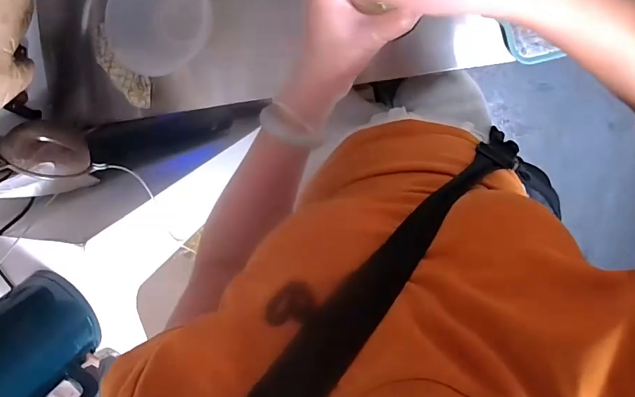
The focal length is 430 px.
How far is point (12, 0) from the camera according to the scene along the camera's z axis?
0.40 meters

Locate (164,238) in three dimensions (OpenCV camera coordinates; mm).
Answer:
(-235, 69, 647)

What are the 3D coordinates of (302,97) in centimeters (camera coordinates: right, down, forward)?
(-1.2, -8.4, 35.3)

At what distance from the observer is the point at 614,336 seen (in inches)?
6.70

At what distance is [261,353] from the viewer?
22.0cm

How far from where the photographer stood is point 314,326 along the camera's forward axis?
0.23m

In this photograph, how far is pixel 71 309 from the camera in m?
0.50

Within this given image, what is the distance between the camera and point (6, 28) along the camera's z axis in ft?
1.31

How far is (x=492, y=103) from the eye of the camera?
1288 millimetres

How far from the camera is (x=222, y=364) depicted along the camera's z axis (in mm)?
218

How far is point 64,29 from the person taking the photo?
678mm

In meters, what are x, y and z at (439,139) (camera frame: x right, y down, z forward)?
(0.125, -0.057, 0.425)
